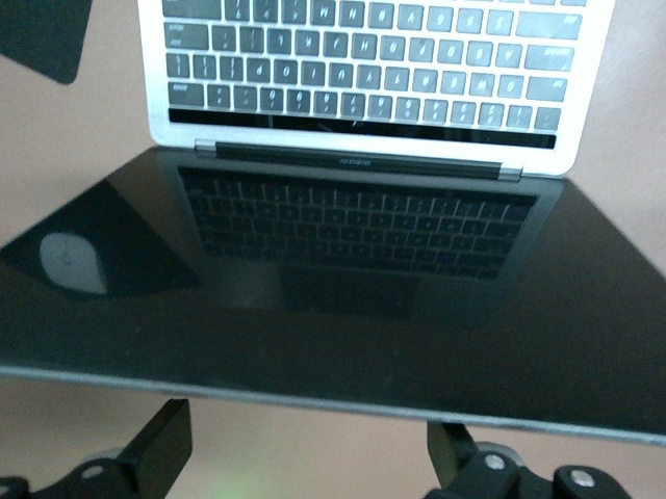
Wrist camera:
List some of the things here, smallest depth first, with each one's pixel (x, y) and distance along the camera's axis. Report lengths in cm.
- silver laptop: [487, 88]; 26.7 cm
- black mouse pad: [46, 36]; 28.2 cm

